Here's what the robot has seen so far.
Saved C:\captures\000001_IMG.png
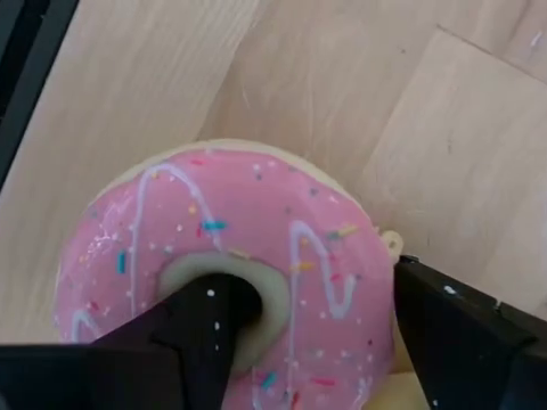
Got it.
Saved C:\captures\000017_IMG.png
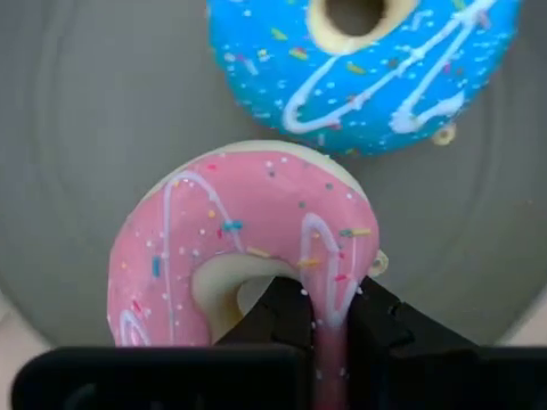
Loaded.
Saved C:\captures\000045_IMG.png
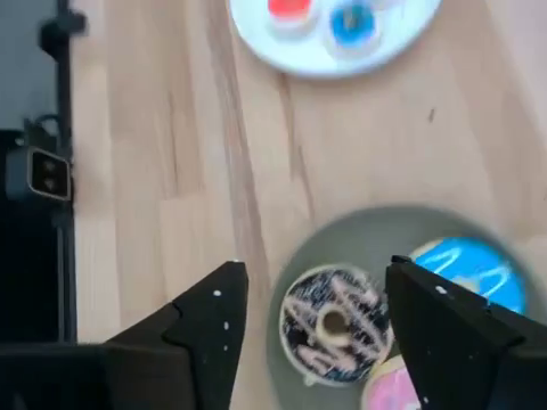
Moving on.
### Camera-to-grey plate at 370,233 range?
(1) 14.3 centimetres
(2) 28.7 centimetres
2

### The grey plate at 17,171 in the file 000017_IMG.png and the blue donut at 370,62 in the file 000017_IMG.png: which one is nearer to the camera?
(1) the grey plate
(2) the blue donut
2

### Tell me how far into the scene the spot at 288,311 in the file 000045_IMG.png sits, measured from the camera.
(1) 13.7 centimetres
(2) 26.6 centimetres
2

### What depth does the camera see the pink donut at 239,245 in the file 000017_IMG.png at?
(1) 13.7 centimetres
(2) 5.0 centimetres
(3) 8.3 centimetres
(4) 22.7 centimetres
3

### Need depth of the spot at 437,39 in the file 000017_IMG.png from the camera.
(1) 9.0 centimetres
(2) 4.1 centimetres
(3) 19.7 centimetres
1

